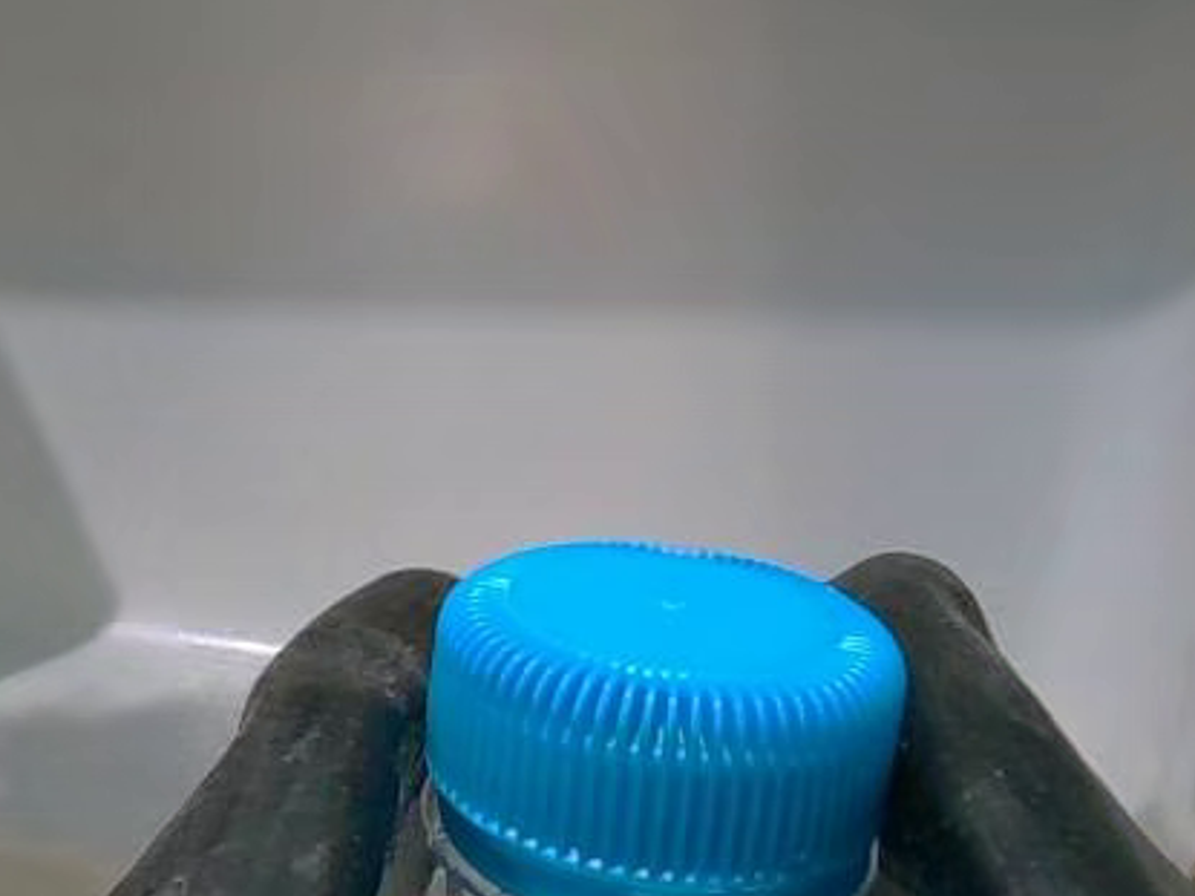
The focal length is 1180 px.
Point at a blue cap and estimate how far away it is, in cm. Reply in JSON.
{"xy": [666, 724], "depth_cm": 6.5}
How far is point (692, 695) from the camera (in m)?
0.07
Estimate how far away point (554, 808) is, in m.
0.07
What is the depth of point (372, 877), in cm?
6.5
